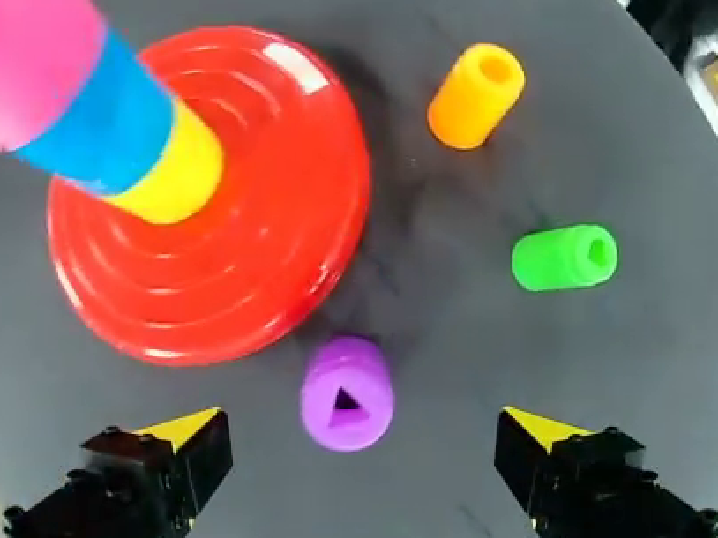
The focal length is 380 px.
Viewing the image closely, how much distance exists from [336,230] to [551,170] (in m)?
0.118

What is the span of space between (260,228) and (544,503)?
0.136 meters

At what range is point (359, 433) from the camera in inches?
4.43

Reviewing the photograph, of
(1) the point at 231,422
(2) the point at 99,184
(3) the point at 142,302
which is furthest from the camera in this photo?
(1) the point at 231,422

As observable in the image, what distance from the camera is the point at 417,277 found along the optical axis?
0.168 m

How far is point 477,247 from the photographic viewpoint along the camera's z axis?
170 mm

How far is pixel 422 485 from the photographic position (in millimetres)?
162

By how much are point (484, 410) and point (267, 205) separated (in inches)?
5.39

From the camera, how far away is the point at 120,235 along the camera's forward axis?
144 mm

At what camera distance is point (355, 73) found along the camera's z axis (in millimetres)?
174

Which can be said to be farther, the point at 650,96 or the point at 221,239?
the point at 650,96

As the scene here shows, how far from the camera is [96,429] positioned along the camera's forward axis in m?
0.161

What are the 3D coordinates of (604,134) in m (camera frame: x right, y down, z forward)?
(0.142, -0.081, 0.175)

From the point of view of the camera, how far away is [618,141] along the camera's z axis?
6.88 inches

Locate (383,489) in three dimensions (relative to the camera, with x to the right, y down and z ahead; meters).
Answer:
(0.011, 0.109, 0.162)

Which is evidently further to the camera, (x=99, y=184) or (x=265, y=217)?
(x=265, y=217)

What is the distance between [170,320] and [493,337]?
0.146m
